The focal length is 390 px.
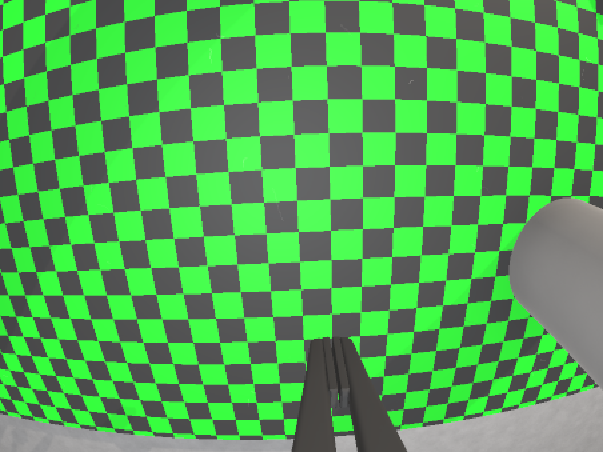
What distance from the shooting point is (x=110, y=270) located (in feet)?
0.76

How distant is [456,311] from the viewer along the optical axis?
0.25 meters

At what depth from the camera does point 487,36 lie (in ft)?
0.64

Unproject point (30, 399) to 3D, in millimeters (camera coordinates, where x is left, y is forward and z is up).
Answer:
(253, 271, -156)

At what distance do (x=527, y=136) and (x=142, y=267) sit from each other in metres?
0.26

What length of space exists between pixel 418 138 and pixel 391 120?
0.062 feet

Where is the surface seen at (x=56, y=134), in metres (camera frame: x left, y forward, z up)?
(0.153, 0.205, 0.059)

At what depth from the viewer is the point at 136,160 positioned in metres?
0.21

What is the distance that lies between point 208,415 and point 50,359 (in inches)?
5.50

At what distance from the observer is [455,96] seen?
205 millimetres

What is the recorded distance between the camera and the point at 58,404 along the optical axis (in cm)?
27.1

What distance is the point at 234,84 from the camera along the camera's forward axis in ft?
0.66

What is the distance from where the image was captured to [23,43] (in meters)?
0.18

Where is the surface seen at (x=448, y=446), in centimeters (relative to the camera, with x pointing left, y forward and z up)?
(-55.9, 122.8, -83.2)

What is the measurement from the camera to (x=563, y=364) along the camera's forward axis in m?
0.27
